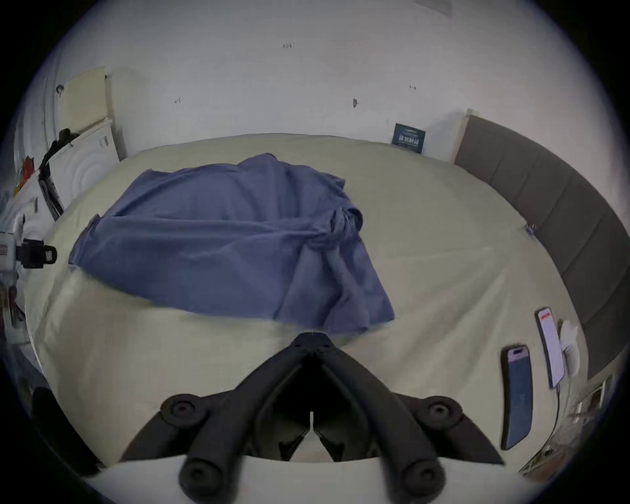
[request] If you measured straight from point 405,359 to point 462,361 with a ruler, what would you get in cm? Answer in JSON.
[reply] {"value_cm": 7.7}
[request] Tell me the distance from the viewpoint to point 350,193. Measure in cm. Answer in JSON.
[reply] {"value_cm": 34.4}
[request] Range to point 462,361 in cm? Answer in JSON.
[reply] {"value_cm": 13.8}
